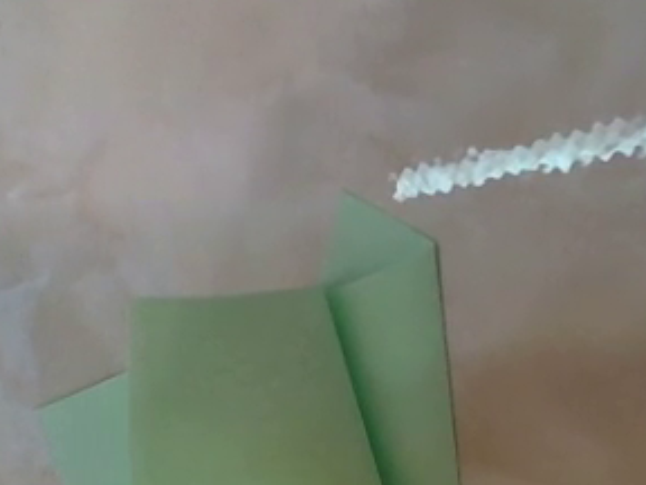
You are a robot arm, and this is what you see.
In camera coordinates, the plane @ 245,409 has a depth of 10.1 centimetres.
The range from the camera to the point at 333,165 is 8.9 centimetres.
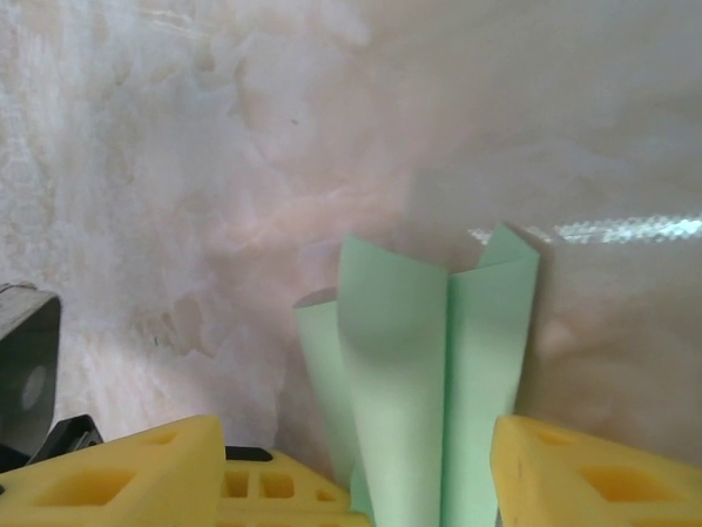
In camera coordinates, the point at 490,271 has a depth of 9.6 centimetres.
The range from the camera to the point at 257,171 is 15.0 centimetres.
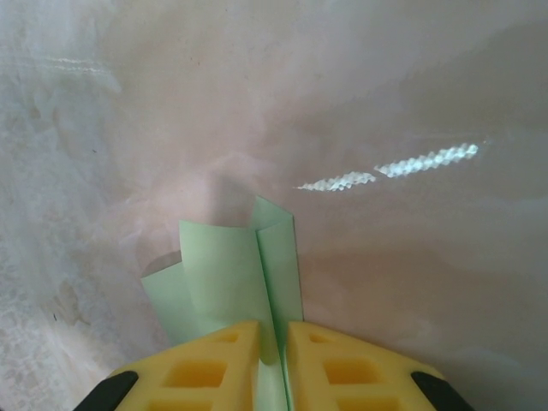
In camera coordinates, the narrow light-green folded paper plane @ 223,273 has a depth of 9.8 centimetres.
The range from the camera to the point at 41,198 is 17.7 centimetres.
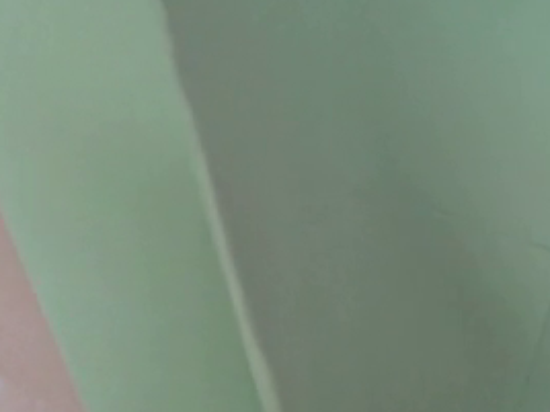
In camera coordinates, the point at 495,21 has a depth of 10.7 centimetres.
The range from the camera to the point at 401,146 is 10.7 centimetres.
